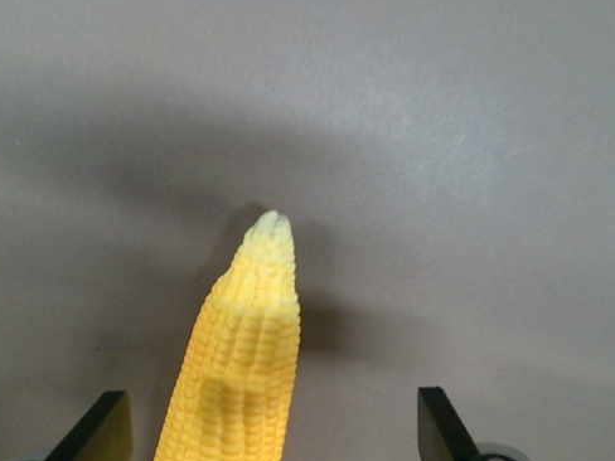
Break down the path from the hand to the yellow-orange corn cob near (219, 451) into its three gripper-frame parts.
1) 2 cm left, then 2 cm up, then 0 cm forward
2) 2 cm left, then 2 cm down, then 0 cm forward
Answer:
2)
